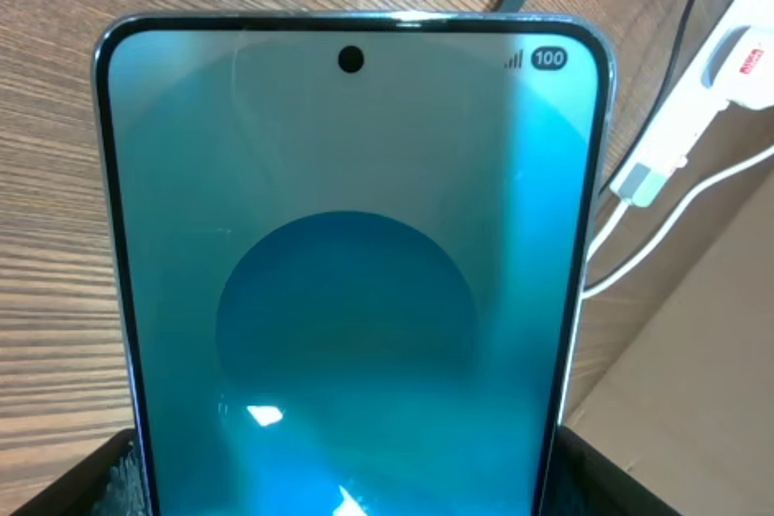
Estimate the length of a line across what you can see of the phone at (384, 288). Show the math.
Physical size ≈ 6.9 cm
Edges: (119, 288), (579, 288)
Size in the image = 579 − 119 = 460 px
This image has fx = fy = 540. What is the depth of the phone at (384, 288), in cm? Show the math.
Distance from the camera = focal length × physical size ÷ size in the image = 540 × 6.9 ÷ 460 = 8.1 cm
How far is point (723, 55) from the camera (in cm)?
39.2
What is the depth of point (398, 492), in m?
0.092
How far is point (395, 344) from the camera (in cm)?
8.3
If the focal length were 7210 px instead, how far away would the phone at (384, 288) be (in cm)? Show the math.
Distance from the camera = focal length × physical size ÷ size in the image = 7210 × 6.9 ÷ 460 = 108.2 cm
